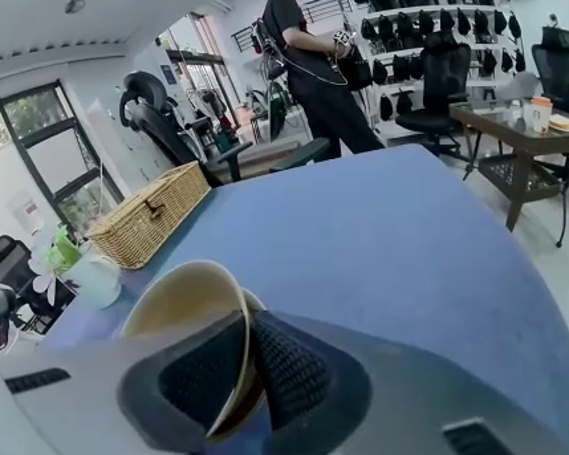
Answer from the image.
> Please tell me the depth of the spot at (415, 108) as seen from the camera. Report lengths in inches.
65.7 in.
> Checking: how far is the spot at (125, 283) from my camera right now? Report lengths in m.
0.284 m.
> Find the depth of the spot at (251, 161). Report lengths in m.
2.837 m.
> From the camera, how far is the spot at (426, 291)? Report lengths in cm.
16.1 cm.
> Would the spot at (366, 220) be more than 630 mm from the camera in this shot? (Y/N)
N.
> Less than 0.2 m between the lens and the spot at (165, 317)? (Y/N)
Y.
